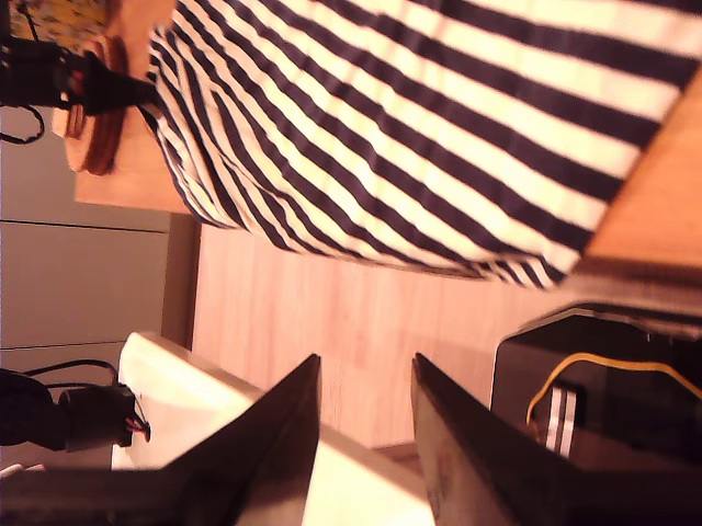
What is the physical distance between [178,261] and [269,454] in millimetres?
2219

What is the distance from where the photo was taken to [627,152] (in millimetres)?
179

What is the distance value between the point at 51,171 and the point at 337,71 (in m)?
1.889

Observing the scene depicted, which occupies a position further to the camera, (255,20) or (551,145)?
(255,20)

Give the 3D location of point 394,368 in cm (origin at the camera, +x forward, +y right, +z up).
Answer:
(128.7, 9.4, -27.5)

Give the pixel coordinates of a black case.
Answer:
(593, 384)

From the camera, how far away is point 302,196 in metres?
0.329

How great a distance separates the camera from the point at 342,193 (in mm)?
299

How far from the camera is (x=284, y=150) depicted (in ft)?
1.133

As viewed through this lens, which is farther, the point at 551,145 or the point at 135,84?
the point at 135,84

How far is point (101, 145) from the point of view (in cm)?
67.3

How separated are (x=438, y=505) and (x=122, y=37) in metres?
0.760

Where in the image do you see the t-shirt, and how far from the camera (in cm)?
(418, 130), 25.6 cm

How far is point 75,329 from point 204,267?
545mm

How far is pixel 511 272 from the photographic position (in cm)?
23.4

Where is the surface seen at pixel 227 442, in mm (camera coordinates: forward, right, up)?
(86, -22, -31)

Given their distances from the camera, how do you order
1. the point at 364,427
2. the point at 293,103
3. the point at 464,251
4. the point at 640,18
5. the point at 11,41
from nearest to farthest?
the point at 640,18, the point at 464,251, the point at 293,103, the point at 11,41, the point at 364,427

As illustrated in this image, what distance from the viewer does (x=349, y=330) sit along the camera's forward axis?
4.661ft

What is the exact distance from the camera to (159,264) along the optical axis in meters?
2.127
